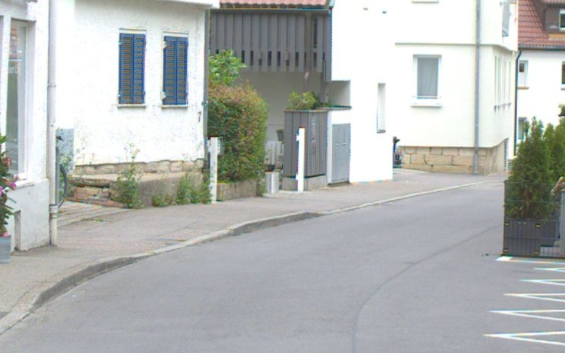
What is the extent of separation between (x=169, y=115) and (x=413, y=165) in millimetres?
22133

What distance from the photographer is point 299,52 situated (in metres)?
53.7

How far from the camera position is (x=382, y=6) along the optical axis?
5573 cm

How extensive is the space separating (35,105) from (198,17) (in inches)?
531

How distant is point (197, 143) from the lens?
39522 millimetres

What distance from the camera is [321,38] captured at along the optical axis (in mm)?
53019

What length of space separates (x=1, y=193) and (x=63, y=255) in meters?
1.74

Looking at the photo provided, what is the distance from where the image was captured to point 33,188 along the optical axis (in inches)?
897

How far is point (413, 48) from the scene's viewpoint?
59.8m

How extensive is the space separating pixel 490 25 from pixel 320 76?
59.6 ft

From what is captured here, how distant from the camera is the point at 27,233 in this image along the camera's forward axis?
74.9 feet

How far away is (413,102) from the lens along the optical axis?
59.9 meters

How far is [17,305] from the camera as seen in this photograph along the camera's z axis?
64.0ft

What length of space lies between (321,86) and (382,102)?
59.8 inches

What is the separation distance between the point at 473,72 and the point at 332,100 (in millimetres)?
21991

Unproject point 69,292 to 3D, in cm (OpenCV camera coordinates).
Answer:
(-174, 94, 2028)

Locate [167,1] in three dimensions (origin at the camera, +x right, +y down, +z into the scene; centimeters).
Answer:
(-177, -268, 3826)

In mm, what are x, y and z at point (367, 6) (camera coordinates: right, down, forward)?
(1828, -3627, 53859)
